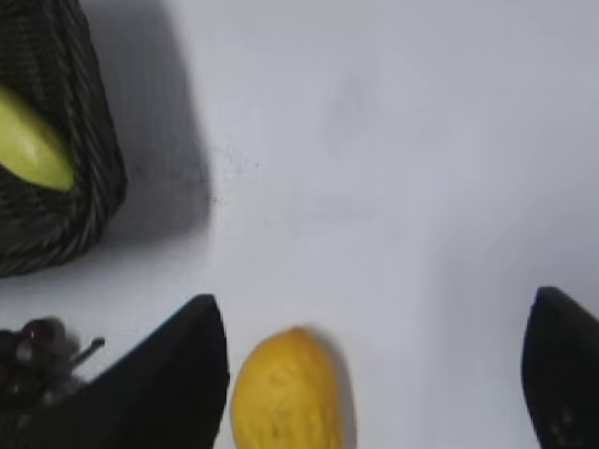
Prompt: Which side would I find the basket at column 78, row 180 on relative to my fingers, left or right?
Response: left

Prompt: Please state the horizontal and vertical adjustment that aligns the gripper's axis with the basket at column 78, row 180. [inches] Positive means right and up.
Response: -5.4, -1.0

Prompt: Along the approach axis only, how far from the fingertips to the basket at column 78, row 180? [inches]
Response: 6.5

